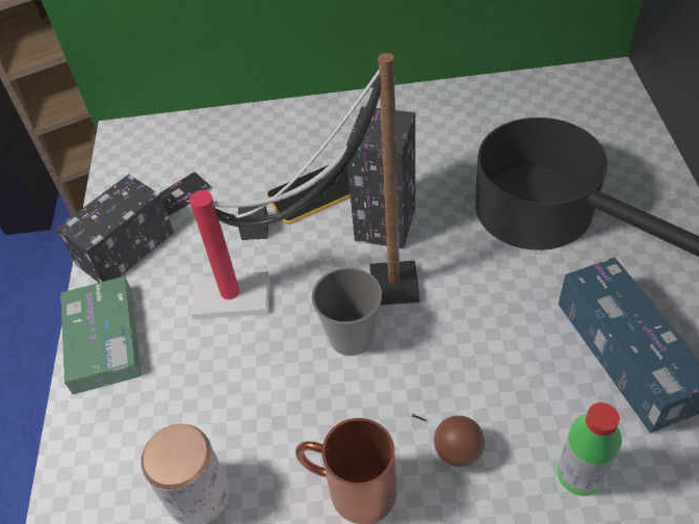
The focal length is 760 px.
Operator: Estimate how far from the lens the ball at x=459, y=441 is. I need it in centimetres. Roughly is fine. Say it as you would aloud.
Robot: eighty-three centimetres
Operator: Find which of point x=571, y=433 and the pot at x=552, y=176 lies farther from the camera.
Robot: the pot at x=552, y=176
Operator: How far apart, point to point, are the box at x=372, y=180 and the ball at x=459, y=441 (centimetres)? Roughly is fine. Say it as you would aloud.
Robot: thirty-five centimetres
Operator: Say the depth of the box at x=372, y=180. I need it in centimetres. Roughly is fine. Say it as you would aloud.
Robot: ninety-nine centimetres
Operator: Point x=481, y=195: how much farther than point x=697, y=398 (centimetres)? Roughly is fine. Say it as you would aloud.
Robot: twenty-one centimetres
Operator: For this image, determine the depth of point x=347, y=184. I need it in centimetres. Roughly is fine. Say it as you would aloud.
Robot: one hundred sixteen centimetres
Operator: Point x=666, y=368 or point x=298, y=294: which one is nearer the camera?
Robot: point x=666, y=368
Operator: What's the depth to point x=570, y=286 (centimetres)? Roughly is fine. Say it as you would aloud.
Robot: ninety-five centimetres
